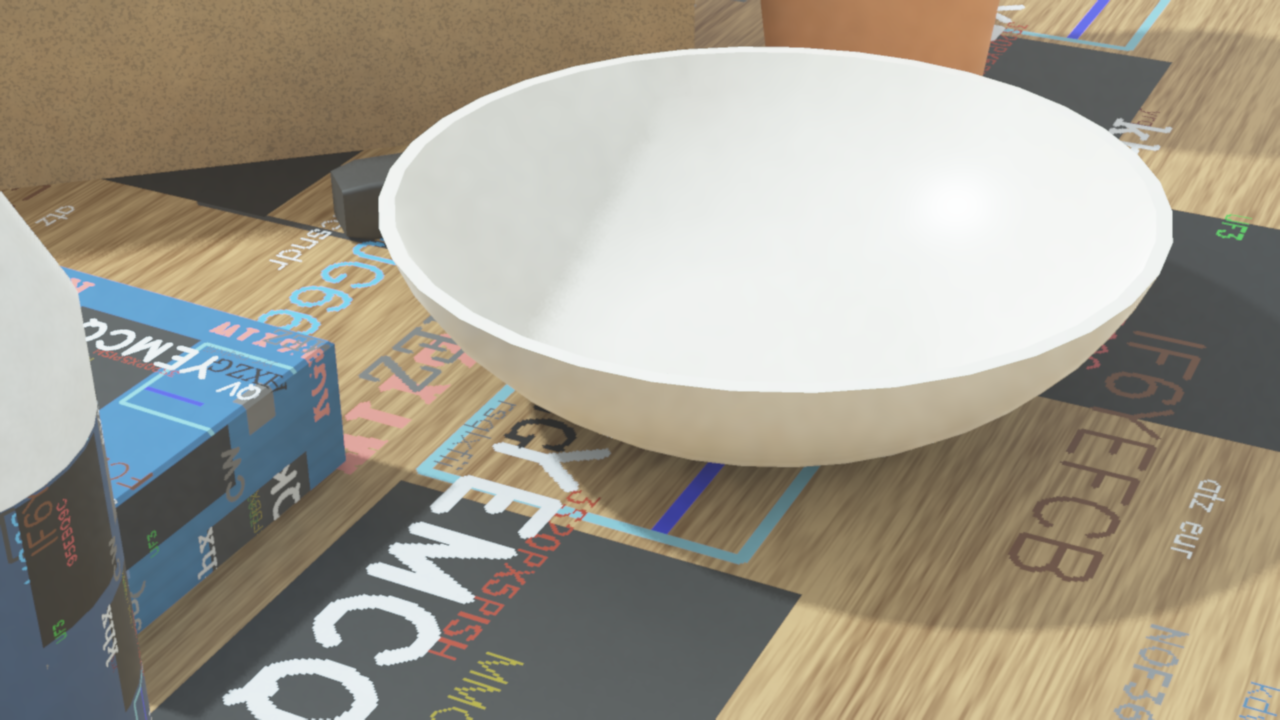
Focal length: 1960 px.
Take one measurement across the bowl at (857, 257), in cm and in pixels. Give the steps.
Physical size ≈ 14.1 cm
Endpoints: (392, 257), (1165, 257)
Size in pixels = 1165 − 392 = 773 px
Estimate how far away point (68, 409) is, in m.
0.224
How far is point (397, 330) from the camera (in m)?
0.416
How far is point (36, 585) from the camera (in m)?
0.224
